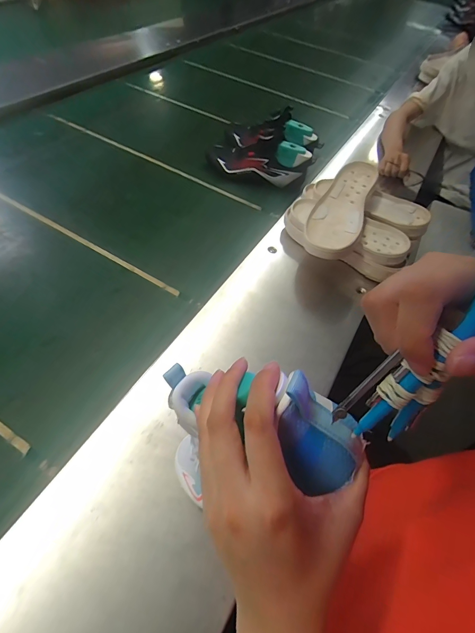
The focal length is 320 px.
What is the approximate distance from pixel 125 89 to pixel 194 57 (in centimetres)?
29.9

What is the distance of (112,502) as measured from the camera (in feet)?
1.15

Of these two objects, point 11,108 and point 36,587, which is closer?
point 36,587

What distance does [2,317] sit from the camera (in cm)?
49.5

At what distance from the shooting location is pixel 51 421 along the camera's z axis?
0.43 m

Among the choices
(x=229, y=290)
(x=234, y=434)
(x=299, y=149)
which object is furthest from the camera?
(x=299, y=149)

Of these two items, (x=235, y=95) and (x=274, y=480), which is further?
(x=235, y=95)

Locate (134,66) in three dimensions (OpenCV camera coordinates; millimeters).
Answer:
(-314, -766, 981)

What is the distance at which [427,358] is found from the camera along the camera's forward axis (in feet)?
0.50

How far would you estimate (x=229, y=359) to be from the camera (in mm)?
470

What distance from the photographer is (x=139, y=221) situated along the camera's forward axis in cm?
66.3

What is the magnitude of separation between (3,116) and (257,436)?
43.16 inches

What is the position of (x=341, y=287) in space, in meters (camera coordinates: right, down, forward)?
(0.204, -0.058, 0.631)

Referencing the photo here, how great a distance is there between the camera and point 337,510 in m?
0.19

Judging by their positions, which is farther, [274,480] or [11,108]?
[11,108]

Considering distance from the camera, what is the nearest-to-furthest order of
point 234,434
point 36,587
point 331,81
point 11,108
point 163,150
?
point 234,434
point 36,587
point 11,108
point 163,150
point 331,81

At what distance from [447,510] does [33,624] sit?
382mm

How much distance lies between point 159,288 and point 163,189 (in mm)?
297

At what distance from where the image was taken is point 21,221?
62.7 centimetres

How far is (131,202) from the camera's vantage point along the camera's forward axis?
70.1 cm

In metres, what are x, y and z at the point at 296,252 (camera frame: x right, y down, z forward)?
(0.122, -0.132, 0.659)

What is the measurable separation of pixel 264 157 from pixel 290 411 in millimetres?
703

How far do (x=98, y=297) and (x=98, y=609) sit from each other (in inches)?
15.82
